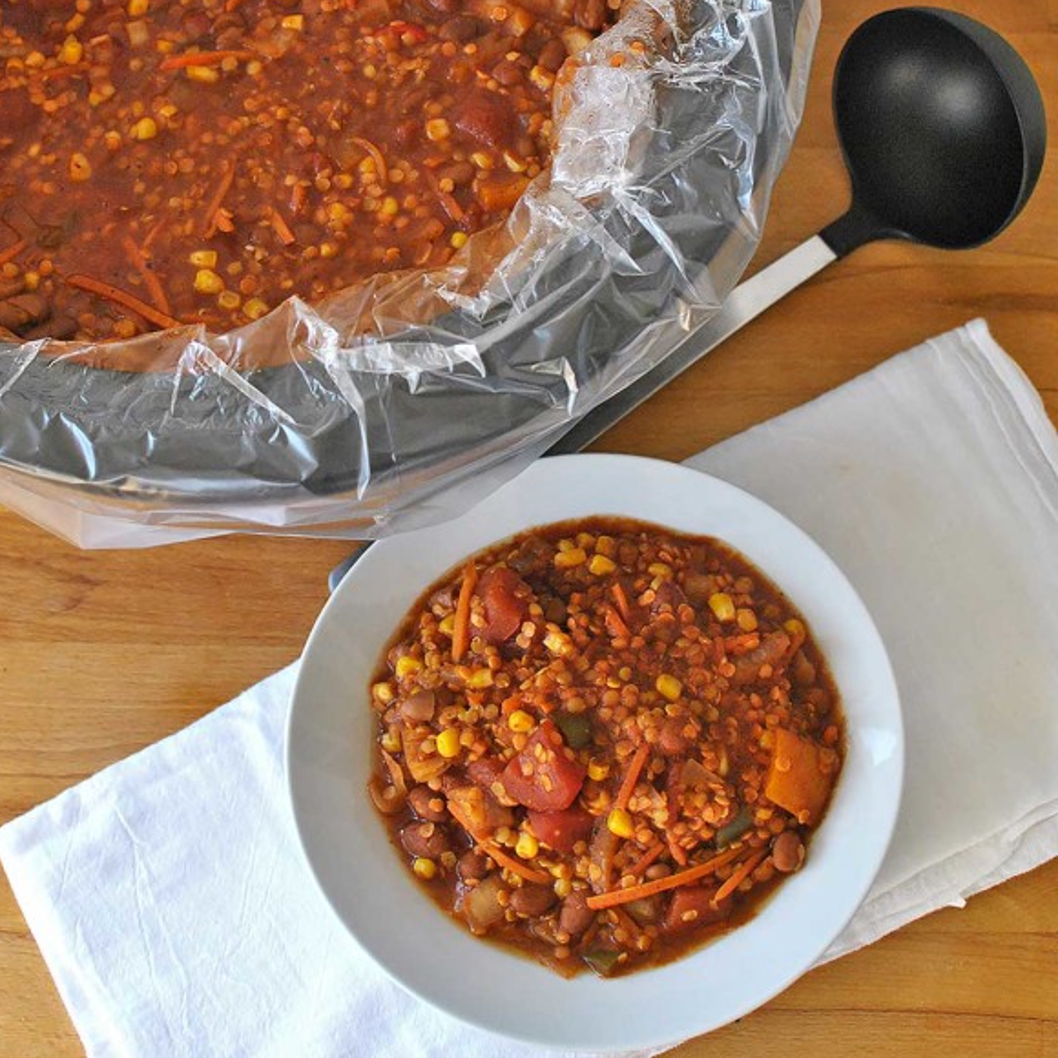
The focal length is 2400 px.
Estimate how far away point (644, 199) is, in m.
0.746
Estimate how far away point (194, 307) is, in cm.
79.8
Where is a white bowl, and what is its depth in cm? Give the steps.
Position in the image: (486, 964)
Edges: (294, 799), (902, 750)
Apparent size = √((902 - 294)² + (799 - 750)²) = 610 px
Actual size ≈ 20.6 cm
Depth = focal length · actual size / apparent size = 2400 · 20.6 / 610 = 81.0 cm
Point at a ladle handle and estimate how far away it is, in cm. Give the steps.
Position in the image: (706, 336)
Edges: (549, 456), (827, 241)
Apparent size = √((827 - 549)² + (456 - 241)²) = 351 px
Actual size ≈ 12.7 cm
Depth = focal length · actual size / apparent size = 2400 · 12.7 / 351 = 86.8 cm
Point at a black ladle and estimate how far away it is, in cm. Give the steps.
Position in the image: (898, 163)
Edges: (334, 584), (1018, 59)
Apparent size = √((1018 - 334)² + (584 - 59)²) = 862 px
Actual size ≈ 31.5 cm
Depth = focal length · actual size / apparent size = 2400 · 31.5 / 862 = 87.7 cm
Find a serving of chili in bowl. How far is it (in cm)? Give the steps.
Position in the image: (595, 757)
Edges: (294, 807), (896, 703)
Apparent size = √((896 - 294)² + (807 - 703)²) = 611 px
Actual size ≈ 20.7 cm
Depth = focal length · actual size / apparent size = 2400 · 20.7 / 611 = 81.3 cm
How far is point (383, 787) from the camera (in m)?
0.823
